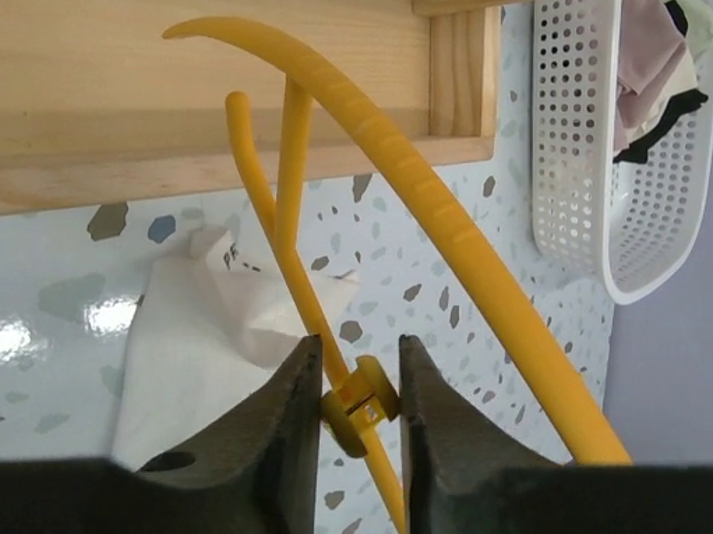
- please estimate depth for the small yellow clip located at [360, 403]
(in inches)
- 5.3 inches
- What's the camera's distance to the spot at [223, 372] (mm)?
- 322 millimetres
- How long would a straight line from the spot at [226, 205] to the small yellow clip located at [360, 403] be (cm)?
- 19.4 centimetres
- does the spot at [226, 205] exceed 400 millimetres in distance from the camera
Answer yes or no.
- no
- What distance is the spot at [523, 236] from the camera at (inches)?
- 19.7 inches
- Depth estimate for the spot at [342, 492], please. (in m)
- 0.407 metres
